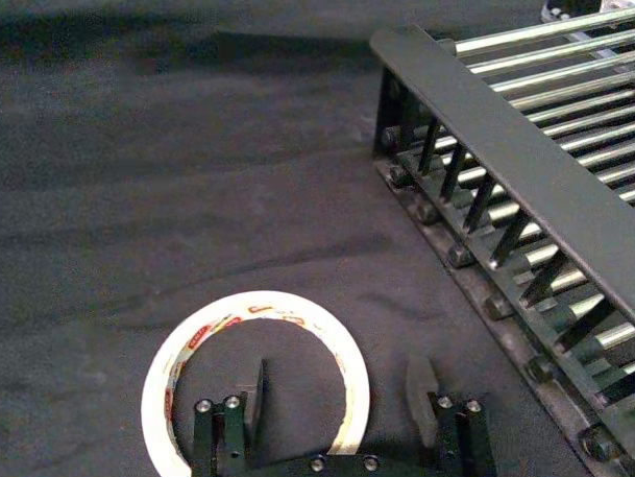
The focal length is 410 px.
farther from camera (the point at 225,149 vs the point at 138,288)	The point at 225,149
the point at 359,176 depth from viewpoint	10.4 inches
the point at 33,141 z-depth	11.5 inches
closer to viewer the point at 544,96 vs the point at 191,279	The point at 191,279
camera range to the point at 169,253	8.9 inches
